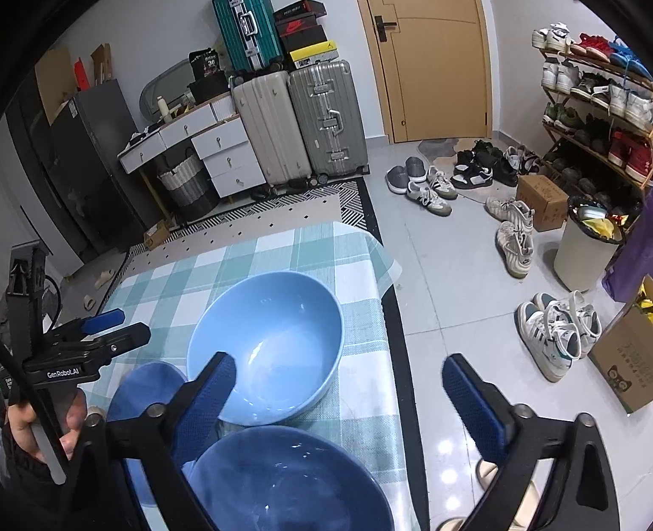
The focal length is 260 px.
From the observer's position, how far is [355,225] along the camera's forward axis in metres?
1.378

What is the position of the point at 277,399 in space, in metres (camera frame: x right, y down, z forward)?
(-0.064, 0.168, 0.295)

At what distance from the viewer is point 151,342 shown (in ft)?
1.388

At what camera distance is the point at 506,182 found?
1.346 meters

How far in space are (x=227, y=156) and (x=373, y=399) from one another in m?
1.848

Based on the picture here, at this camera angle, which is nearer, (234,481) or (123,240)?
(234,481)

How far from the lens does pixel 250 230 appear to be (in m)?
1.584

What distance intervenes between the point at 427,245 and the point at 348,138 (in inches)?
36.85

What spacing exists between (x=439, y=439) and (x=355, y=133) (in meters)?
1.713

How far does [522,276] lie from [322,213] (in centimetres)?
112.3

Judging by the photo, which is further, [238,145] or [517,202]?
[238,145]

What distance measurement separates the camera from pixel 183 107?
144.6 cm

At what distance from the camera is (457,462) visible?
51.8 centimetres

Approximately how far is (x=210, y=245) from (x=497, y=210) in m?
1.724

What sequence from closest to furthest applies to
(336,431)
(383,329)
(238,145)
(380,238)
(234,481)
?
(234,481) → (336,431) → (383,329) → (380,238) → (238,145)

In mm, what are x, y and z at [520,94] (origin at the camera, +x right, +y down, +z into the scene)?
(1665, -1561, 1443)

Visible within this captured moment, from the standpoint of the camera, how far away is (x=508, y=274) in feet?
3.027

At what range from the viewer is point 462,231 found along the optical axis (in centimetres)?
117.4

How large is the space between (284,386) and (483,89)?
9.070 ft

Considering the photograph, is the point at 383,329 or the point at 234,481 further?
the point at 383,329

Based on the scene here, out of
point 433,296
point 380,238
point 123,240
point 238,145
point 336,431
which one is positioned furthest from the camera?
point 123,240

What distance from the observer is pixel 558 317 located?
592mm

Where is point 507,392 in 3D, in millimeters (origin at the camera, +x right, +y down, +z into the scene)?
(578, 399, 612)
